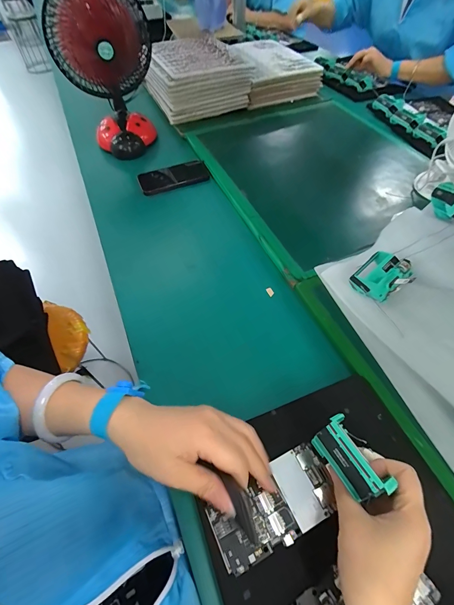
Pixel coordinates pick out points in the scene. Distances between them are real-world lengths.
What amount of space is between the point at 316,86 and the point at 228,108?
261 millimetres

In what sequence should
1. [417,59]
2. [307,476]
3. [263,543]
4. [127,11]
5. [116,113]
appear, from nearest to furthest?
[263,543], [307,476], [127,11], [116,113], [417,59]

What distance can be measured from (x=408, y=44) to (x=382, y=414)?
101.9cm

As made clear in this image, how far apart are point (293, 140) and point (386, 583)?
901 millimetres

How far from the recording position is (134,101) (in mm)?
856

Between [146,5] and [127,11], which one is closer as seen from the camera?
[127,11]

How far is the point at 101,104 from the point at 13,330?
601mm

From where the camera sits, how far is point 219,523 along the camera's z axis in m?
0.29

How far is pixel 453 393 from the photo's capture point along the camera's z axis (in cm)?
34.8

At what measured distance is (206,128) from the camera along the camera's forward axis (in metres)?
0.76

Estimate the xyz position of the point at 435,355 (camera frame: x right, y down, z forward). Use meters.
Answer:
(0.260, 0.067, 0.370)

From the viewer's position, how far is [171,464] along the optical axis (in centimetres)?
24.5

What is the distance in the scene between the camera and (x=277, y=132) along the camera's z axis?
79.5cm

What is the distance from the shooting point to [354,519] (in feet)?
0.80

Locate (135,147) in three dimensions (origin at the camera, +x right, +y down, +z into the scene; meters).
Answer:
(-0.223, -0.378, 0.721)

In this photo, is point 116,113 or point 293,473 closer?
point 293,473

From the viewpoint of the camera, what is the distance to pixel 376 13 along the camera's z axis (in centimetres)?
89.2

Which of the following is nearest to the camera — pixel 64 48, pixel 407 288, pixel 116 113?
pixel 407 288

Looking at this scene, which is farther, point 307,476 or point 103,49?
point 103,49

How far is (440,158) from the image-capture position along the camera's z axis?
57.2cm

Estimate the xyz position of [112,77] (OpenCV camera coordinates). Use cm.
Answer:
(-25.3, -49.5, 65.1)

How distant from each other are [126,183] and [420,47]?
0.88 metres

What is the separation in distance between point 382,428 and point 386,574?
0.15 meters
